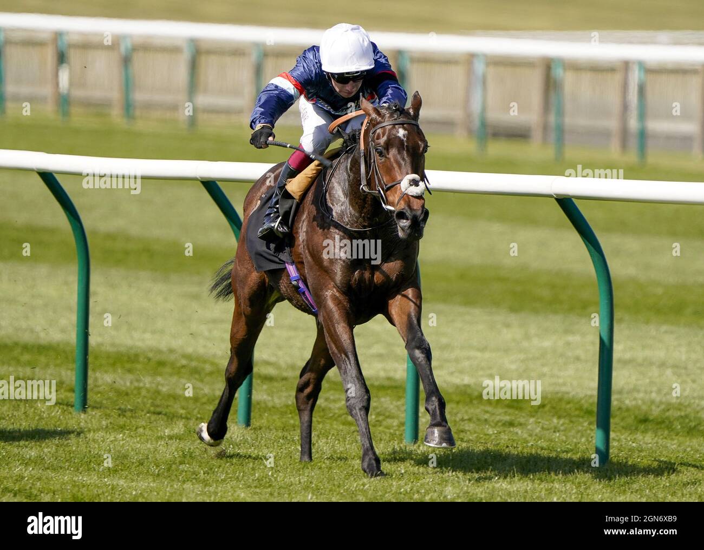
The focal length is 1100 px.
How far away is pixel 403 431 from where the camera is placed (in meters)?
6.62

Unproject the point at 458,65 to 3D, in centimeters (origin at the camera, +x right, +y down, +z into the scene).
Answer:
(220, -432, 2273)

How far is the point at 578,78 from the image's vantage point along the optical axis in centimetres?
2170

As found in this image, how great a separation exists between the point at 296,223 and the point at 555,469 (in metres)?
1.71

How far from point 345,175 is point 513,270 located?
7.83 metres

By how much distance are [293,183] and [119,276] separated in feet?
21.3

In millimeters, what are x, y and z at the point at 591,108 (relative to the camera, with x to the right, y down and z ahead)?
(4771, -3321, 21969)

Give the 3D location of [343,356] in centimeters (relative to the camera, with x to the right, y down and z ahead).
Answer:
(-4, 35, 475)

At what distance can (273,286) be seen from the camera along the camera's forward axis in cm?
548

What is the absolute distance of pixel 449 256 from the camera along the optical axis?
13.2 m

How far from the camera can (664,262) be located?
1274 cm

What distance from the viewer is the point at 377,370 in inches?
337

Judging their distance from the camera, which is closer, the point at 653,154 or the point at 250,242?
the point at 250,242

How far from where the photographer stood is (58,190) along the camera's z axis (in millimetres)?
6086

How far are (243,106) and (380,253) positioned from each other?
63.6ft

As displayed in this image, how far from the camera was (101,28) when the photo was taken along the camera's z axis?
21906mm

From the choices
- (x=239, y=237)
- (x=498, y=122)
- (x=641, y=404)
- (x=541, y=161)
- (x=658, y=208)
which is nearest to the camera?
(x=239, y=237)

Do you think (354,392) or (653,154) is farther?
(653,154)

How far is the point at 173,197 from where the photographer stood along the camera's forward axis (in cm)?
1602

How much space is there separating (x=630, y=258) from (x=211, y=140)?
30.8 feet

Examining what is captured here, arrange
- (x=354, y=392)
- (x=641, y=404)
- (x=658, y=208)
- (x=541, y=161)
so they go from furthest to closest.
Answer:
1. (x=541, y=161)
2. (x=658, y=208)
3. (x=641, y=404)
4. (x=354, y=392)

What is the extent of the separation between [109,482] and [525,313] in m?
6.25

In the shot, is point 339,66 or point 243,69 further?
point 243,69
